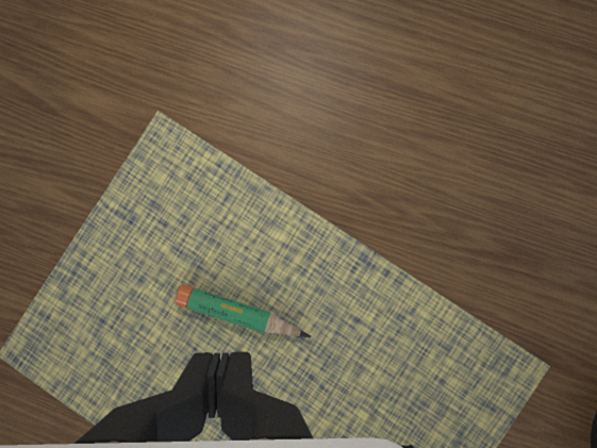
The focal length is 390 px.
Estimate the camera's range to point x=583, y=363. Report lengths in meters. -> 0.274 m.
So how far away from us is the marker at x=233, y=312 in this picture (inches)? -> 10.1 in.
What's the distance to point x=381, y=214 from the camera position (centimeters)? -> 27.2 cm.
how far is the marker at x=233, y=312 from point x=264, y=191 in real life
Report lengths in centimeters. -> 8.4 cm.
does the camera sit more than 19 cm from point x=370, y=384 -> Yes.
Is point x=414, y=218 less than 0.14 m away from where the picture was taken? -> No.
